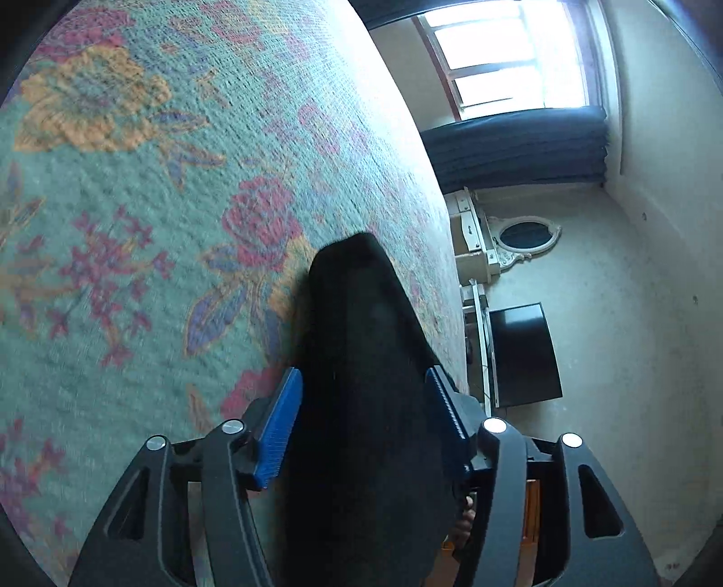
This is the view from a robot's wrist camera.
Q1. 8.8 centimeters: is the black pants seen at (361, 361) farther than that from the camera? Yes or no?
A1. Yes.

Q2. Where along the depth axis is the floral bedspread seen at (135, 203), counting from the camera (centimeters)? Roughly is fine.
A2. 7 centimeters.

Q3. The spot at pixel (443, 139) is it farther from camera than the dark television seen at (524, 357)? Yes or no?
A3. Yes.

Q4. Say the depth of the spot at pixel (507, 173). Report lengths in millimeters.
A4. 2546 millimeters.

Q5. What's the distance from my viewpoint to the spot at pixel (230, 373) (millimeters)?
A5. 95 millimeters.

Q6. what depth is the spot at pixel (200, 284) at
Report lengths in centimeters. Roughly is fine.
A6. 9 centimeters.

